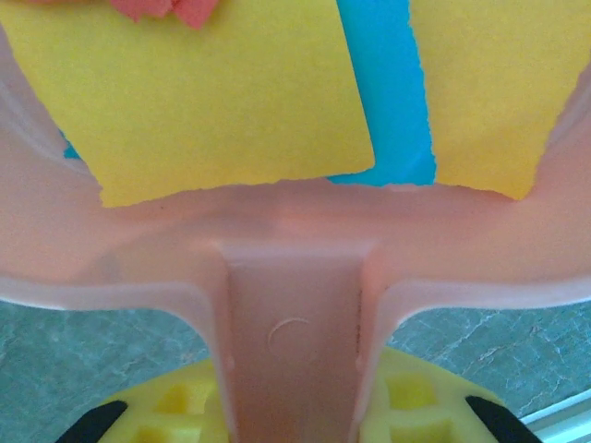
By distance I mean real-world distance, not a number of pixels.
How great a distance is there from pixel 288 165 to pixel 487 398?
2.13 inches

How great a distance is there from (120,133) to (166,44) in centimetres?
1.8

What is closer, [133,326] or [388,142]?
[388,142]

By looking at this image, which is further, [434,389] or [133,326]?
[133,326]

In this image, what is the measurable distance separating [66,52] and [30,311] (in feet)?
0.95

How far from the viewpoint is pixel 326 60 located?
0.06 metres

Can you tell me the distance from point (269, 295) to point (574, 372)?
1.068 ft

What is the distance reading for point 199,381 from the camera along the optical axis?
0.235 ft

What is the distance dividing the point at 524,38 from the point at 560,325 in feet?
0.93

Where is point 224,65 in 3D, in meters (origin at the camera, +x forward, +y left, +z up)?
(0.063, 0.011, 0.027)

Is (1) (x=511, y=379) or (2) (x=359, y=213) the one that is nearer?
(2) (x=359, y=213)

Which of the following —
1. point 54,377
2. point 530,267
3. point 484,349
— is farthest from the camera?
point 54,377

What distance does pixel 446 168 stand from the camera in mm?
69

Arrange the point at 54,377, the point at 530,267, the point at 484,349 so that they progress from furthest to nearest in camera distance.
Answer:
the point at 54,377
the point at 484,349
the point at 530,267

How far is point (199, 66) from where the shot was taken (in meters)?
0.06

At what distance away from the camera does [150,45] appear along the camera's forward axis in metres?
0.06

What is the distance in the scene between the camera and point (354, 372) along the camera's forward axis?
6.4 centimetres

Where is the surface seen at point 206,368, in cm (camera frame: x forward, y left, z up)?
(7.6, 1.8, -3.1)

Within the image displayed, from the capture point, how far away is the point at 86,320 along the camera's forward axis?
0.28 m

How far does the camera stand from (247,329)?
6.2 centimetres

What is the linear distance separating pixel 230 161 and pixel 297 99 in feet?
0.06

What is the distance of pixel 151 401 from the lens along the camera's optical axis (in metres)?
0.07

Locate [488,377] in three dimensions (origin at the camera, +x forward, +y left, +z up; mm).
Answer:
(280, -153, -121)
